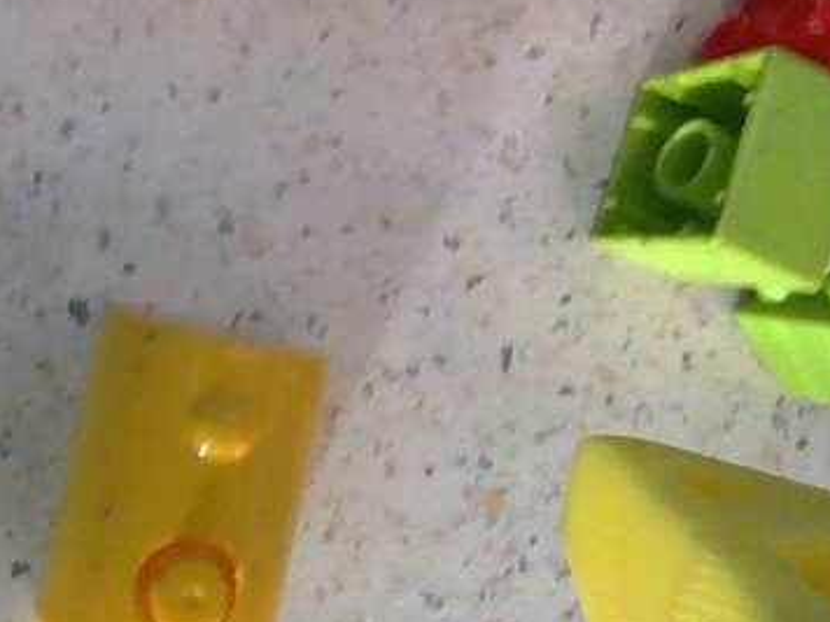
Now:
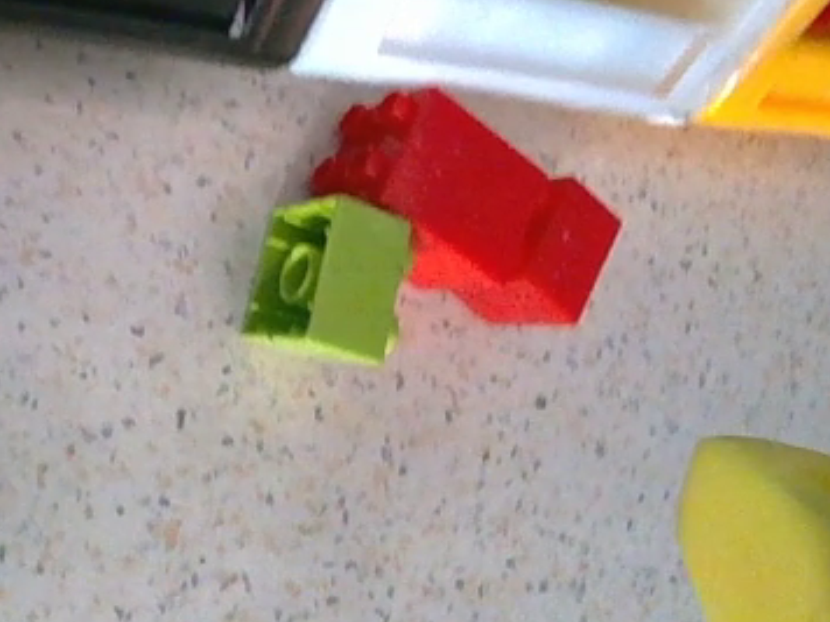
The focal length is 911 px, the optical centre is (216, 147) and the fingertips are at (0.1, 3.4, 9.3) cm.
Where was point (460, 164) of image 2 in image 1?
out of view
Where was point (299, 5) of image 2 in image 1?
out of view
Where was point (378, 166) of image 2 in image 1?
[829, 21]
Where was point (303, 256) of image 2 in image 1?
[698, 135]
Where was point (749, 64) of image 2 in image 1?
out of view
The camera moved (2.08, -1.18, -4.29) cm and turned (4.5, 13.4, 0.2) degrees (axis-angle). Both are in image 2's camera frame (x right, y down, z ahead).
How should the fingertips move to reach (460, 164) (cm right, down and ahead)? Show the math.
In image 1: out of view, so can't triangulate
Depth by eye ≈ 20.6 cm
Right of the camera = (x − centre x) × depth / focal length = (460 − 216) × 20.6 / 911 = 5.5 cm
Down from the camera = (y − centre y) × depth / focal length = (164 − 147) × 20.6 / 911 = 0.4 cm
Offset = (right, down, depth) − fingertips = (5.5, 0.4, 20.6) − (0.1, 3.4, 9.3) = (5.4, -3.0, 11.3) cm
Is that point where the fingertips would close? no
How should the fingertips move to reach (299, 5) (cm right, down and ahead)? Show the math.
In image 1: out of view, so can't triangulate
Depth by eye ≈ 18.3 cm
Right of the camera = (x − centre x) × depth / focal length = (299 − 216) × 18.3 / 911 = 1.7 cm
Down from the camera = (y − centre y) × depth / focal length = (5 − 147) × 18.3 / 911 = -2.9 cm
Offset = (right, down, depth) − fingertips = (1.7, -2.9, 18.3) − (0.1, 3.4, 9.3) = (1.6, -6.3, 9.0) cm
Is that point where the fingertips would close? no
